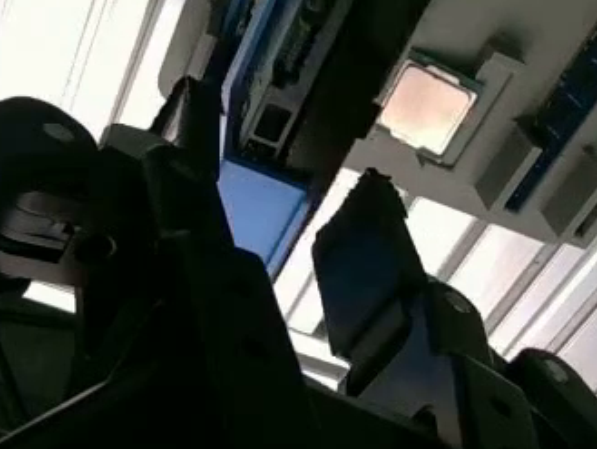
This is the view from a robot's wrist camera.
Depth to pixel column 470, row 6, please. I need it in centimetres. It's roughly 28.8 cm from the lens.
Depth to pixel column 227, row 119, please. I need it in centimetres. Somewhere near 16.7 cm.
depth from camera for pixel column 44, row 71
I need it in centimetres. 30.2 cm or so.
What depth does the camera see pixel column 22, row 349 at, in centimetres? 139.8 cm, roughly.
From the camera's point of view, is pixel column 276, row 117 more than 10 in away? No
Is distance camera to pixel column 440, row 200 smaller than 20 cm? No
